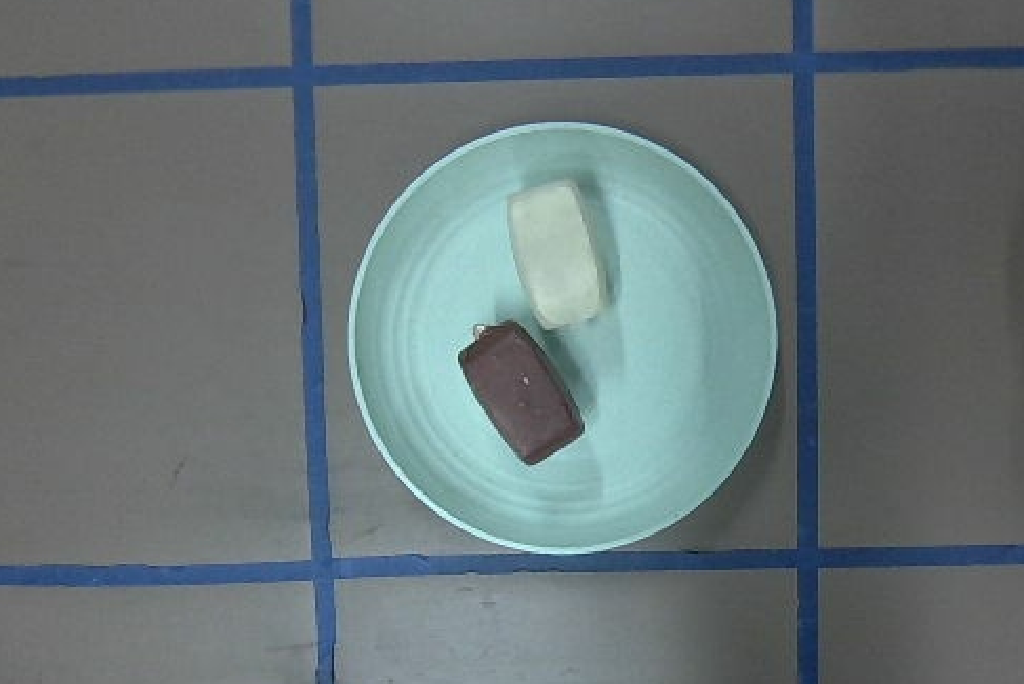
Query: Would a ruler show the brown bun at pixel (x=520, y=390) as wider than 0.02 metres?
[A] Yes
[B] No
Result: A
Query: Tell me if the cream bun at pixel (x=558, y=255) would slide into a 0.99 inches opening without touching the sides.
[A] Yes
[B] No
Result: B
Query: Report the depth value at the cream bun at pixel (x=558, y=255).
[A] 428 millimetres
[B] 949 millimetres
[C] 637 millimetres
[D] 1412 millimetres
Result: A
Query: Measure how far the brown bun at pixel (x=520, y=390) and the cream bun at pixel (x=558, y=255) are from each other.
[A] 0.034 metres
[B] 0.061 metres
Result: B
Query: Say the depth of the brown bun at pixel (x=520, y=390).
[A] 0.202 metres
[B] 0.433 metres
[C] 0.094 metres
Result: B
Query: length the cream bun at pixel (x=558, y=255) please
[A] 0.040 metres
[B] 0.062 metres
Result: B
